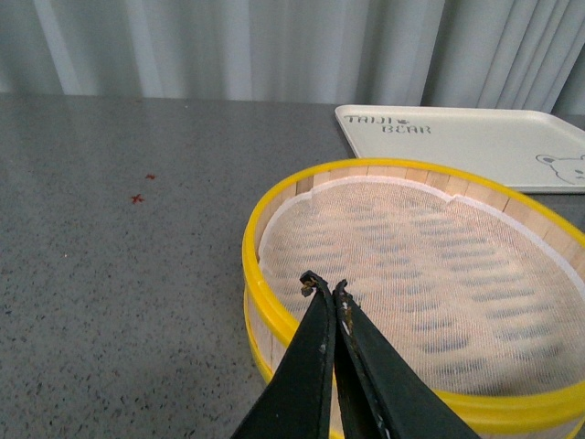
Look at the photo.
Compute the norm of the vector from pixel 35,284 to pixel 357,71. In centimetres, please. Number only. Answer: 58.6
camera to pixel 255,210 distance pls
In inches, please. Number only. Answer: 9.5
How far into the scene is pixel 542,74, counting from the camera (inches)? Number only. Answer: 25.3
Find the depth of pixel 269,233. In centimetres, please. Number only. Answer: 25.2
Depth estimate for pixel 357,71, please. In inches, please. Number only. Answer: 25.6
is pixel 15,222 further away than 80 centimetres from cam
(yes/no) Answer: no
